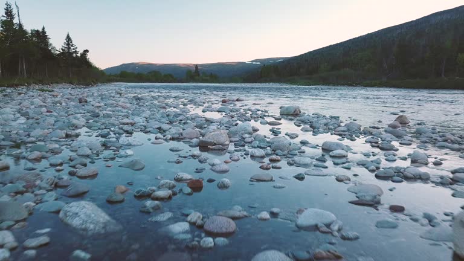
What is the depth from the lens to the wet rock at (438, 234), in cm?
226.6
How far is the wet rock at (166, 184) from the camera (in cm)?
324.2
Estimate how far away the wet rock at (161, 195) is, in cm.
294.7
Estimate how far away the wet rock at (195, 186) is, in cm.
329.7
